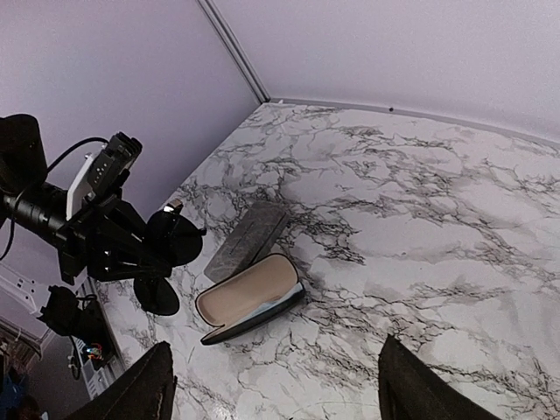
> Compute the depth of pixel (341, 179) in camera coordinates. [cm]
51.7 cm
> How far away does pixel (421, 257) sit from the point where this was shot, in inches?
14.1 in
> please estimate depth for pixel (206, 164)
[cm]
78.4 cm
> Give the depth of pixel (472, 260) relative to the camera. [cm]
31.8 cm
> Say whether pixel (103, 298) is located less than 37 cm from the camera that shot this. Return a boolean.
False
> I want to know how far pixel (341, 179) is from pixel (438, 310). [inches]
11.1 in
